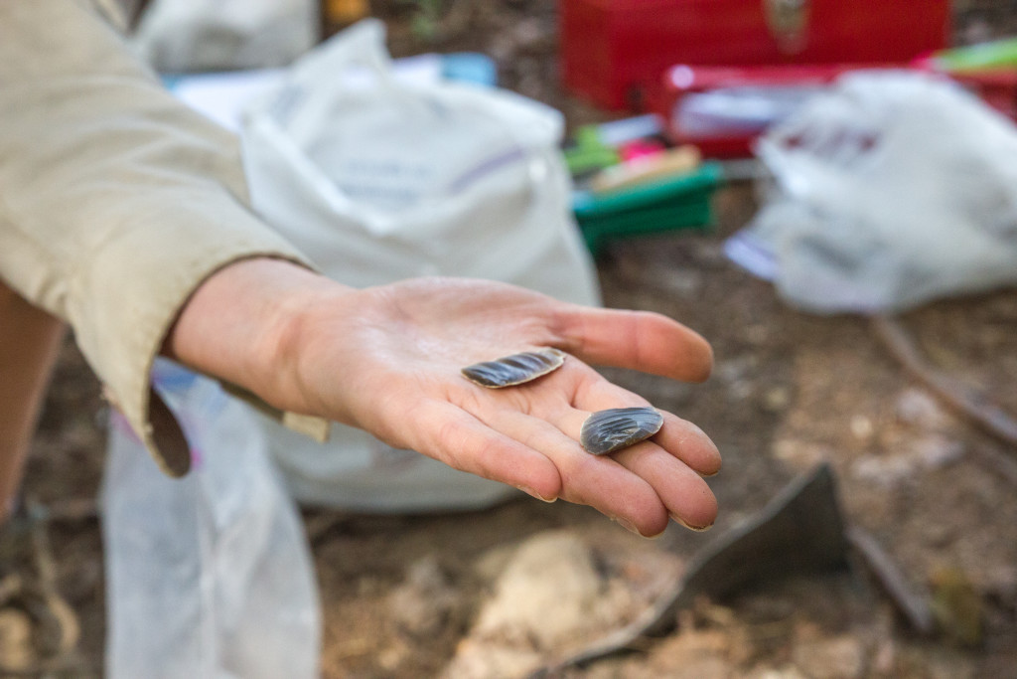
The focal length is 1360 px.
Query: Grasp planning: width of the white plastic bag located at (x=405, y=224)?
A. 458 mm
B. 269 mm
Result: B. 269 mm
Query: Please, the length of the white plastic bag located at (x=405, y=224)?
A. 410 mm
B. 693 mm
Result: A. 410 mm
